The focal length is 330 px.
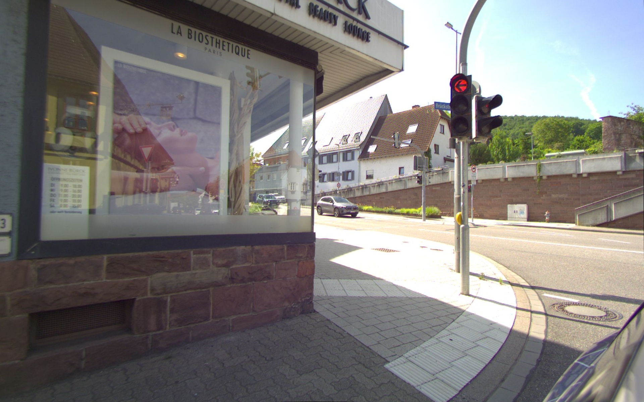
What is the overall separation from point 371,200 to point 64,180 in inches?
1490

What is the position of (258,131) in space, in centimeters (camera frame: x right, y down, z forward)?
(-142, -151, 795)

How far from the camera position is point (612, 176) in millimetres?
23123

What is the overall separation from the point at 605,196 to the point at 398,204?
1751 centimetres

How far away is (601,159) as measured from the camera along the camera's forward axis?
75.7ft

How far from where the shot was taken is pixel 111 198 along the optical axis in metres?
3.28

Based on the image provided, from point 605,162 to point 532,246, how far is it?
17532 mm

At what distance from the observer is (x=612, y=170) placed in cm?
2312

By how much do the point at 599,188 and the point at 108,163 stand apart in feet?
98.6

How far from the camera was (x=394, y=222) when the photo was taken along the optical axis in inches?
828

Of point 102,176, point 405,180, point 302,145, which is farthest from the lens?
point 302,145

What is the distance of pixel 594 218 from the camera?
2160 centimetres

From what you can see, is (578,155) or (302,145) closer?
(578,155)

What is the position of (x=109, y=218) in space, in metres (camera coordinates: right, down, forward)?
(-1.82, 0.18, 2.91)

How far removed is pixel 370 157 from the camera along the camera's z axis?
44.9 metres

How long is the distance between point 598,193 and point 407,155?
67.1ft

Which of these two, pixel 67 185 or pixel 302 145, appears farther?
pixel 302 145

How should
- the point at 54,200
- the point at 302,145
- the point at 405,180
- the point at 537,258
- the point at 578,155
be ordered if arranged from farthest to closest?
1. the point at 302,145
2. the point at 405,180
3. the point at 578,155
4. the point at 537,258
5. the point at 54,200

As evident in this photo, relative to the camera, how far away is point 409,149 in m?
40.9

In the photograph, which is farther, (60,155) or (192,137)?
(192,137)

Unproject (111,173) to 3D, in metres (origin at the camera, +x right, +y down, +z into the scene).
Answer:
(-2.04, -0.23, 3.29)

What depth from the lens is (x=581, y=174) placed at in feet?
80.5

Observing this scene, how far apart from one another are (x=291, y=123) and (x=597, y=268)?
773cm
